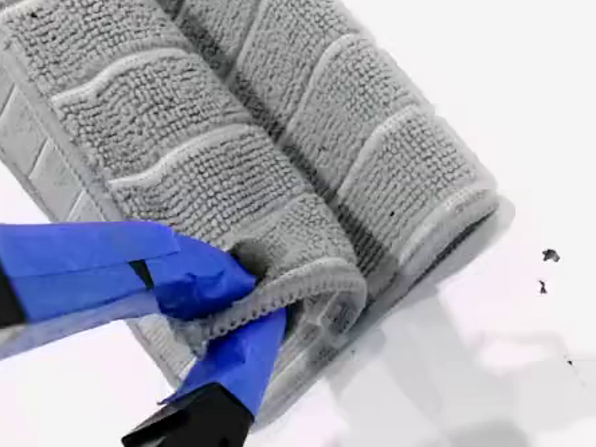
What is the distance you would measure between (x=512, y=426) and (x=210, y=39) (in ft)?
0.446

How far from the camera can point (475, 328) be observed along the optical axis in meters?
0.171

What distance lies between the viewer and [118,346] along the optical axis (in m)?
0.247

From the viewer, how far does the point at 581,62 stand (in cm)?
14.5

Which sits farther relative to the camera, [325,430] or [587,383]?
[325,430]

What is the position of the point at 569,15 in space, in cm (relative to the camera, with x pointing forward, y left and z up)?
(14.4, -6.5, 5.0)

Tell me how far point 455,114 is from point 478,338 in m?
0.064

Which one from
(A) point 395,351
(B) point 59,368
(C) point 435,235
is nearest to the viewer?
(C) point 435,235

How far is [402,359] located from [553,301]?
0.049 metres

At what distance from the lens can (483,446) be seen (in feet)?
0.575

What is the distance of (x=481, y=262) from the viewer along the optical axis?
0.167 m

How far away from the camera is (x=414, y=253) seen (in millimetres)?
141

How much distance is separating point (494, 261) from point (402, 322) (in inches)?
1.36

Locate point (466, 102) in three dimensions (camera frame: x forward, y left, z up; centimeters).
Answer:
(16.0, -4.5, 3.2)

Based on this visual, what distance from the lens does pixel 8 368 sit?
287mm

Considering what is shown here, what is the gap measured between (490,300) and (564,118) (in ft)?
0.171

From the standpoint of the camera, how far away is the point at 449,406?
179 millimetres

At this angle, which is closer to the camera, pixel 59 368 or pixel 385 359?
pixel 385 359

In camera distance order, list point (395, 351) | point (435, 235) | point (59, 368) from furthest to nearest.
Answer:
point (59, 368) > point (395, 351) > point (435, 235)

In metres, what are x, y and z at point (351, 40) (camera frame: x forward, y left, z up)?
(0.144, -0.013, 0.043)

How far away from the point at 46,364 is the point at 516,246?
0.691 feet

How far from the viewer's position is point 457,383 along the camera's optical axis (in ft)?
0.579
